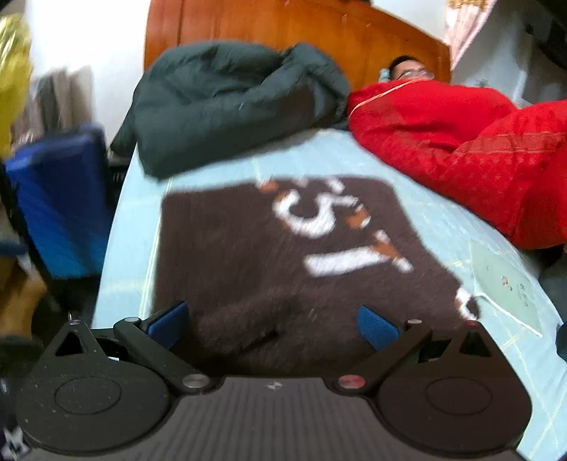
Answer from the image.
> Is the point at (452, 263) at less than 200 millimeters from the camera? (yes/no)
no
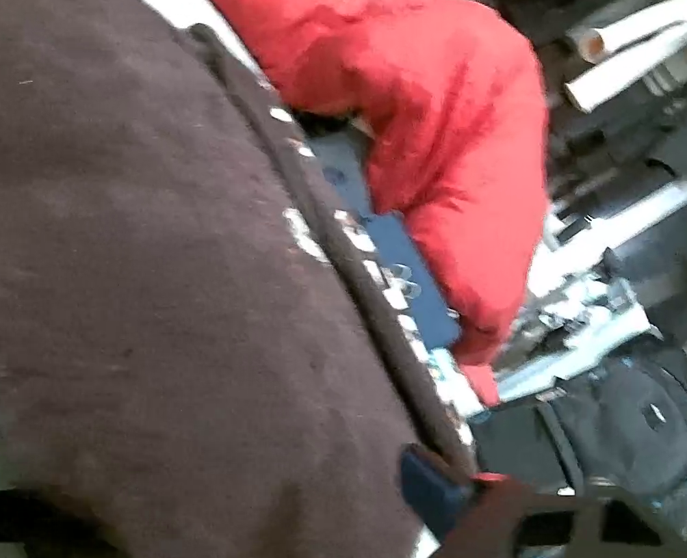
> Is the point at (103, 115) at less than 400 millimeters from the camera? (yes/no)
yes
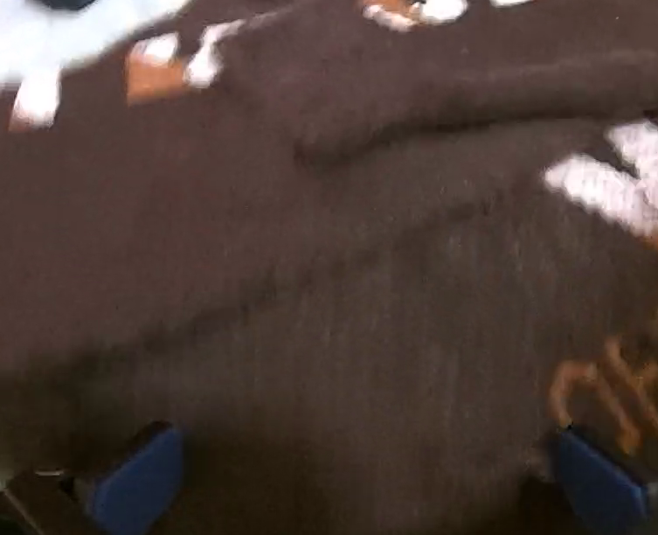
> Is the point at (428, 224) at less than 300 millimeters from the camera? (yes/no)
yes
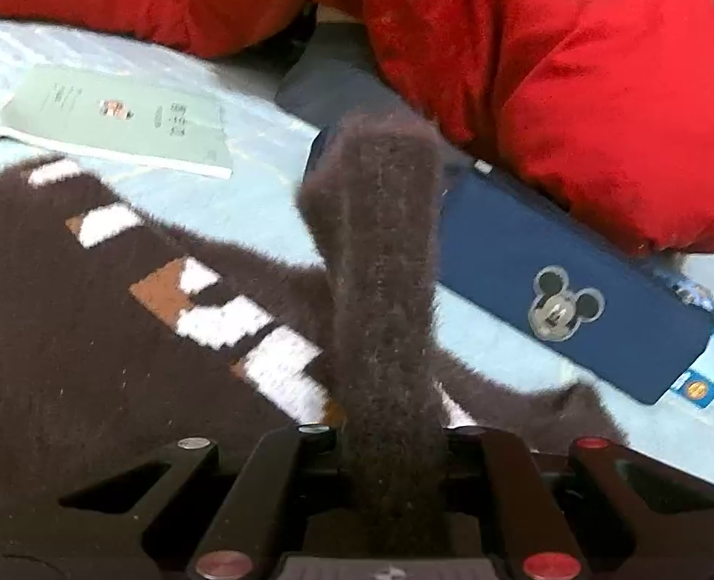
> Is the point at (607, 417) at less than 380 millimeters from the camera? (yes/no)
yes
